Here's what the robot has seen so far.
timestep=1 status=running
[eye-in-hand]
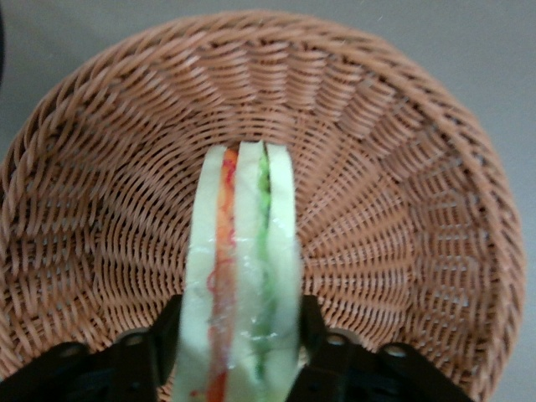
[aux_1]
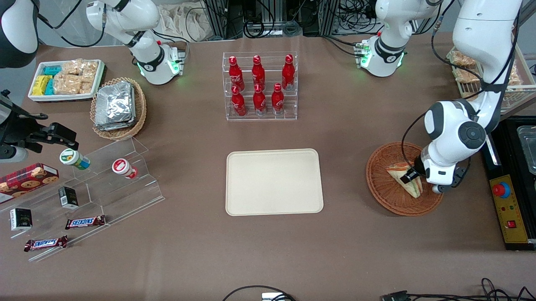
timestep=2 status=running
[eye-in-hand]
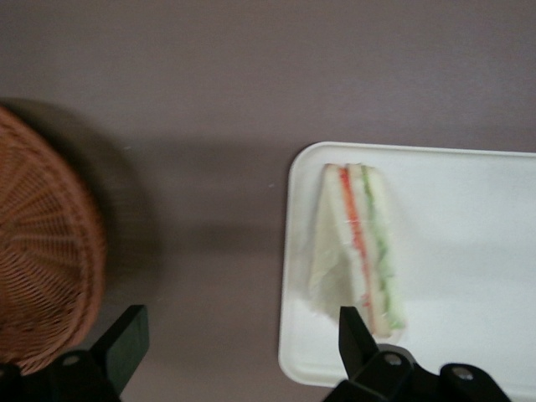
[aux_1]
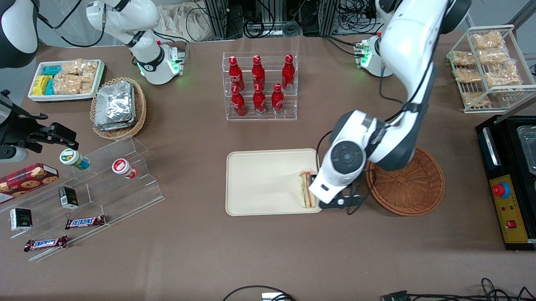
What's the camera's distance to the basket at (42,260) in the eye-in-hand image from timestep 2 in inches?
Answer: 13.7
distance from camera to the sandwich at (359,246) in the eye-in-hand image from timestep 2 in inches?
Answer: 10.2
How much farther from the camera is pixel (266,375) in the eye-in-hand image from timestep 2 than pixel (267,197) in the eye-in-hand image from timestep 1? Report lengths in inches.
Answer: 8.6
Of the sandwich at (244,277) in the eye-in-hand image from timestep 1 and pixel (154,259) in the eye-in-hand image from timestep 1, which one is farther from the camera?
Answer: pixel (154,259) in the eye-in-hand image from timestep 1
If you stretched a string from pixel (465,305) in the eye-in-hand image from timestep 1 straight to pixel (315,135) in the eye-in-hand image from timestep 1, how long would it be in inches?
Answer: 5.4
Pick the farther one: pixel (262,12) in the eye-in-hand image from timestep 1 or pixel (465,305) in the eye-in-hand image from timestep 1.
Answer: pixel (465,305) in the eye-in-hand image from timestep 1
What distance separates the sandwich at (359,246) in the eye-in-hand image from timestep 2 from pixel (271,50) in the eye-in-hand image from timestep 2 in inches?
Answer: 7.4
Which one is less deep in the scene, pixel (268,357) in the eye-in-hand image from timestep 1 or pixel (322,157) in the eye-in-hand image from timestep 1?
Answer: pixel (268,357) in the eye-in-hand image from timestep 1
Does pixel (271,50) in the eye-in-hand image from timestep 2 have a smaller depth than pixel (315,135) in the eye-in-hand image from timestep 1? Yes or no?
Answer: No.
